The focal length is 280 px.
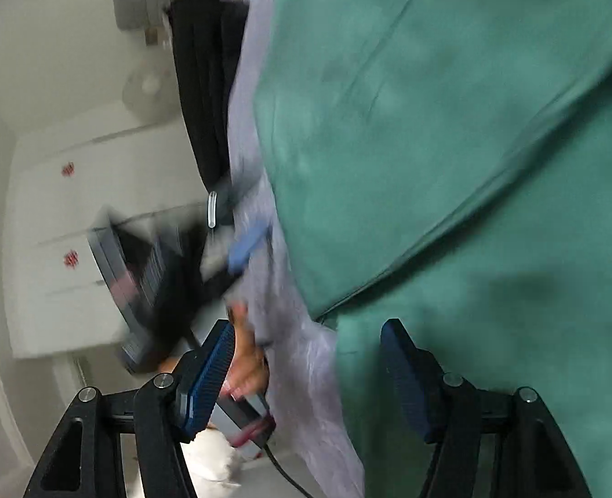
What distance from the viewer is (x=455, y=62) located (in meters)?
0.07

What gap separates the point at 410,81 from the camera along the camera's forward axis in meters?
0.09

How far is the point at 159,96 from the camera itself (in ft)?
5.31

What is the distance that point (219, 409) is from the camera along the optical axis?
0.20 meters

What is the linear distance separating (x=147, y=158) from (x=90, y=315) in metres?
1.19

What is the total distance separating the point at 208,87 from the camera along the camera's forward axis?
1.075 feet

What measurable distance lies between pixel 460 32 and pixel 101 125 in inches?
97.70

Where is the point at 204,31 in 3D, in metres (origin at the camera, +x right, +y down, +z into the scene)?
(-0.134, -0.284, 0.270)

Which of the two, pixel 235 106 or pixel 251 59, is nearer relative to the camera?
pixel 251 59

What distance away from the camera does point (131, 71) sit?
4.906ft

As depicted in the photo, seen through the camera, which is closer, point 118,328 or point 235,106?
point 235,106

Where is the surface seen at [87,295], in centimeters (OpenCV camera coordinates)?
(-146.8, 31.0, 146.6)

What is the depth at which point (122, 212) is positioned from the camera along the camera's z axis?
5.425ft

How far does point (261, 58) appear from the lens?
0.23 meters

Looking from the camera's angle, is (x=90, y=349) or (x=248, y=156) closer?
(x=248, y=156)

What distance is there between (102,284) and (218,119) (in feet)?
5.70

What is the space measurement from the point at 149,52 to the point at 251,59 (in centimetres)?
205.0

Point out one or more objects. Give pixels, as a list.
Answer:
- green garment (473,171)
